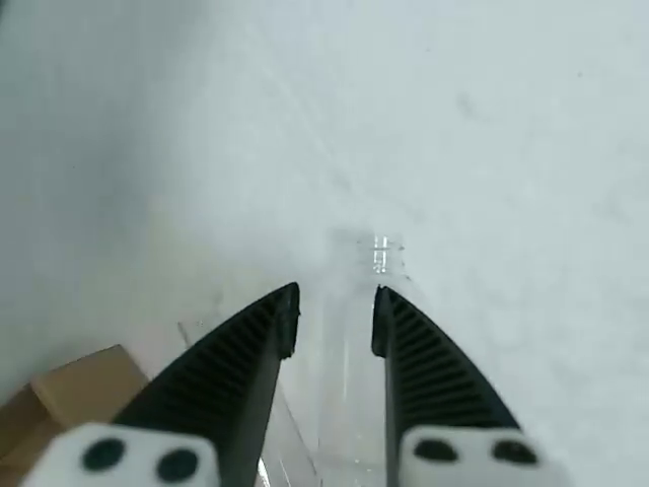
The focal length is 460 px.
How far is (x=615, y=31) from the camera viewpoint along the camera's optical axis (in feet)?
0.58

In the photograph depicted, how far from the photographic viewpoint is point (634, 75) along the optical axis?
176 mm

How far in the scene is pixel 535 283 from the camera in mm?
188

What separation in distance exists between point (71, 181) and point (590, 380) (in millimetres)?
261

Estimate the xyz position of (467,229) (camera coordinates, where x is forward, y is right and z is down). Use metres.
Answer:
(0.193, 0.057, -0.006)

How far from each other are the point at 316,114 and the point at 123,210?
11.1 centimetres

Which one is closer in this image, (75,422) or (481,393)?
(481,393)

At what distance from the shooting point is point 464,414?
85 mm

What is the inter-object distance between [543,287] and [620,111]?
0.07m

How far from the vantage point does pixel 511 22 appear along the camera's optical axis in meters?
0.18

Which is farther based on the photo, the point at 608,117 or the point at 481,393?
the point at 608,117

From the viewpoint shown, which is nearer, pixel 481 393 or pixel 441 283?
pixel 481 393

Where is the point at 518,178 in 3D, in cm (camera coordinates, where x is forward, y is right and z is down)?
(18.7, 7.6, -2.7)

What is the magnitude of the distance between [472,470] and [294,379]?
15.4 cm

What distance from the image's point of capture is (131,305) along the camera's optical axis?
234 mm

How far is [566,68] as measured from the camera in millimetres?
181

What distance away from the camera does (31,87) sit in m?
0.24
